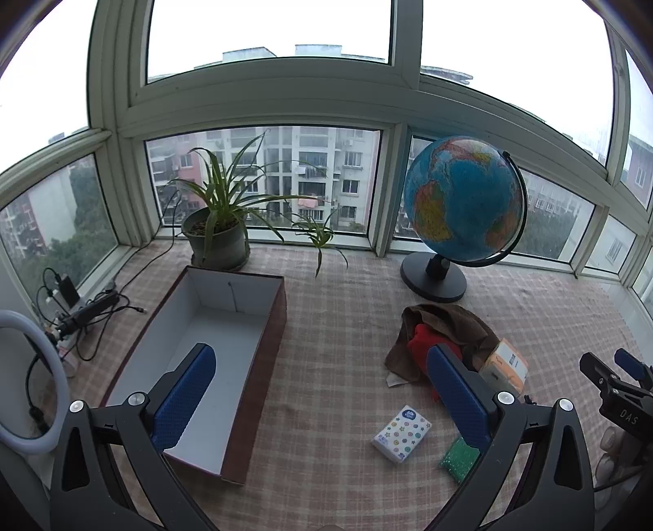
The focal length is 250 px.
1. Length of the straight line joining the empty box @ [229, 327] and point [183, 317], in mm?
Straight line: 87 millimeters.
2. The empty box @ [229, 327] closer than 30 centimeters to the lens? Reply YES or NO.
NO
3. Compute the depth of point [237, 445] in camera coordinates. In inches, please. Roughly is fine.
Roughly 8 inches.
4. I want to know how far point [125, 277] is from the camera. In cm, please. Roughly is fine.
Somewhere near 51 centimeters.
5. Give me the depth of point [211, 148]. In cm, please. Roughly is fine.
The depth is 52 centimeters.
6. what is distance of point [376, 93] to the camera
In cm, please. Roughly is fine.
It's roughly 38 centimeters from the lens.
